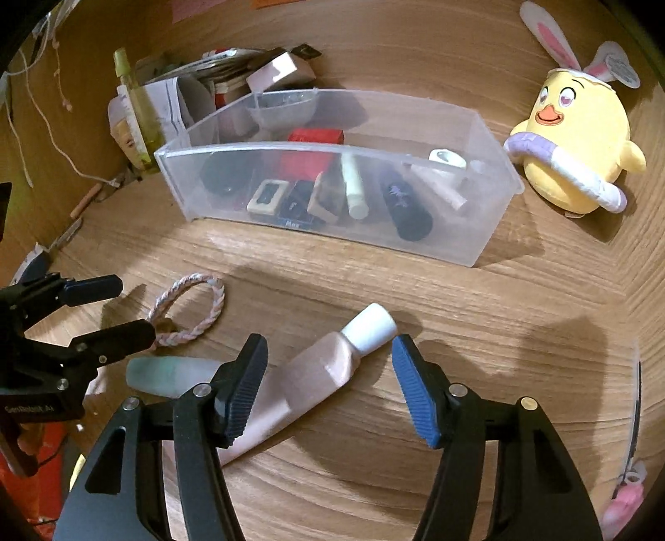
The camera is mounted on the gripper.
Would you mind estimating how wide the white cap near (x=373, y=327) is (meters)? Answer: about 0.023 m
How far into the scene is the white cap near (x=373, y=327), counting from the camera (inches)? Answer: about 4.7 in
